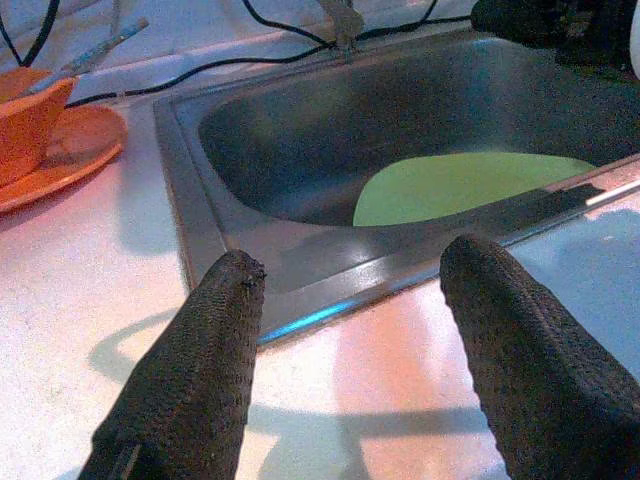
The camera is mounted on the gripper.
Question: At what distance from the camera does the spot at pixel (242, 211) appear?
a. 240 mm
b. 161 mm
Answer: a

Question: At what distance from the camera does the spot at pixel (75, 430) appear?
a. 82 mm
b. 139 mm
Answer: b

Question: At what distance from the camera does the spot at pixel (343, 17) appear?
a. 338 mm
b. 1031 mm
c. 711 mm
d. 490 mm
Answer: d

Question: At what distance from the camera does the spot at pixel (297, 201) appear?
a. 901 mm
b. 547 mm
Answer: b

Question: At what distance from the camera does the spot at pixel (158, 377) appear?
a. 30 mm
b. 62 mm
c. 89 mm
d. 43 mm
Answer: b

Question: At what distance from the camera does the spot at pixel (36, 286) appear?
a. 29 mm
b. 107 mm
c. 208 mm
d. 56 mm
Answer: c

